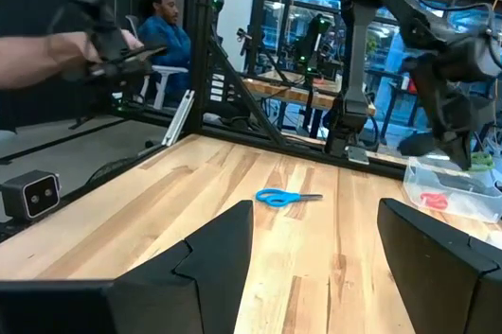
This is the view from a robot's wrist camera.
gripper approach offset of the blue scissors @ column 275, row 198 = 0.39 m
sideways offset of the blue scissors @ column 275, row 198 from fingertips = left: 0.05 m
